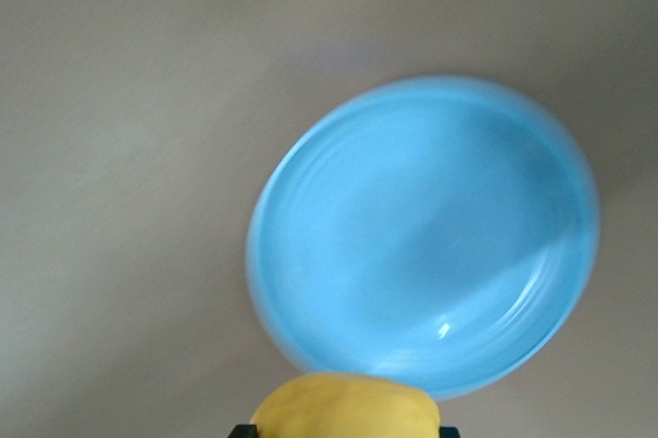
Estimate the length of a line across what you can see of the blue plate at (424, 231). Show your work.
Physical span: about 19.7 cm
Opposite edges: (262, 195), (590, 268)
Span in pixels = sqrt((590 - 262)^2 + (268 - 195)^2) = 336 px
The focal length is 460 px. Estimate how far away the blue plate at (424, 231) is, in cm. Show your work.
Distance from the camera = focal length * physical span / span in pixels = 460 * 19.7 / 336 = 27.0 cm
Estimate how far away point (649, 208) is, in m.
0.281
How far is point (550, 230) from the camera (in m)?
0.274
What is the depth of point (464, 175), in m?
0.262
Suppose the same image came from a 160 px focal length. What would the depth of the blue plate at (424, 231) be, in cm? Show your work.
Distance from the camera = focal length * physical span / span in pixels = 160 * 19.7 / 336 = 9.4 cm
